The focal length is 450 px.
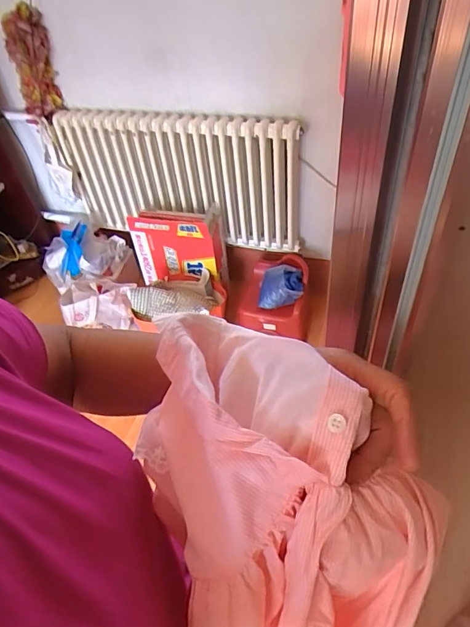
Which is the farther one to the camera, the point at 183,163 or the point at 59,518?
the point at 183,163

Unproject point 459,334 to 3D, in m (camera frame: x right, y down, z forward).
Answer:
(0.303, 0.029, 0.607)

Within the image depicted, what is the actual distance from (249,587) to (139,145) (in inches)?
64.82

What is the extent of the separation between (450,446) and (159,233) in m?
1.328

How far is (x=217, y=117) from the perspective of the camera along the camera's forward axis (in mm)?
1534

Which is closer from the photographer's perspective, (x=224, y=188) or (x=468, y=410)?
(x=468, y=410)

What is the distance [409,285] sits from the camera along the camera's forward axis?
0.318 m

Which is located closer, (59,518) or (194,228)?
(59,518)

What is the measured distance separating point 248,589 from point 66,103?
1.835m

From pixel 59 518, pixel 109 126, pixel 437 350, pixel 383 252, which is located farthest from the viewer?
pixel 109 126

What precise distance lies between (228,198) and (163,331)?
4.867 ft

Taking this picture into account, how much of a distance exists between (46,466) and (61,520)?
0.031 m

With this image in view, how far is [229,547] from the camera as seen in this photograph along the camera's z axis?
0.270m

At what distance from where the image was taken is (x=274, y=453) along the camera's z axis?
25.5 cm

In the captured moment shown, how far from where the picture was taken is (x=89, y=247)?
6.411 feet

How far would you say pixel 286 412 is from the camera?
10.64 inches

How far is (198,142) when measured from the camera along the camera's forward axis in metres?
1.620

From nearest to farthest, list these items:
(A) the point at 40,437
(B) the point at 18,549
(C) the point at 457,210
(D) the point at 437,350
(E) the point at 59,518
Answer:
(B) the point at 18,549 < (E) the point at 59,518 < (A) the point at 40,437 < (C) the point at 457,210 < (D) the point at 437,350

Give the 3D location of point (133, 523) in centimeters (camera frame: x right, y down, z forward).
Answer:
(-6.9, 14.2, 30.4)

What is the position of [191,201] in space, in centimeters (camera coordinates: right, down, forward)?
(-17.5, -44.5, 179.0)

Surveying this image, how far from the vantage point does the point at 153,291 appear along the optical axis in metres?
1.706

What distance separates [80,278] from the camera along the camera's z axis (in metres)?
1.859

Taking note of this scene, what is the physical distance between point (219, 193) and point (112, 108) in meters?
0.502
